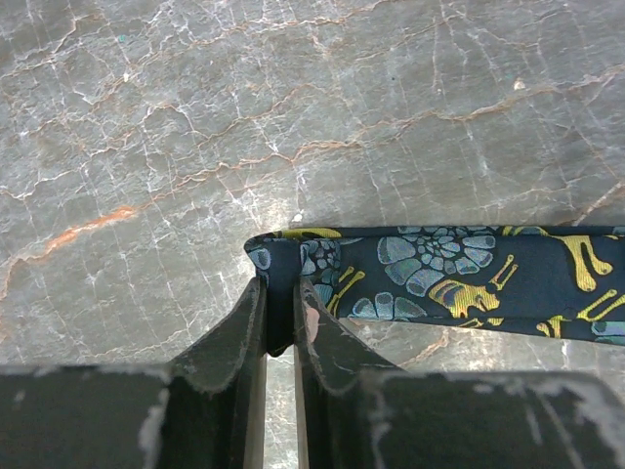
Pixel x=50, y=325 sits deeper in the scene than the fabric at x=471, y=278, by 30 millimetres.
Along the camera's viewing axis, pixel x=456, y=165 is 181 millimetres out.
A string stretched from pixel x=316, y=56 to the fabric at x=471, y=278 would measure 115 millimetres.
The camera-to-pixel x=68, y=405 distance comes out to 31 millimetres.
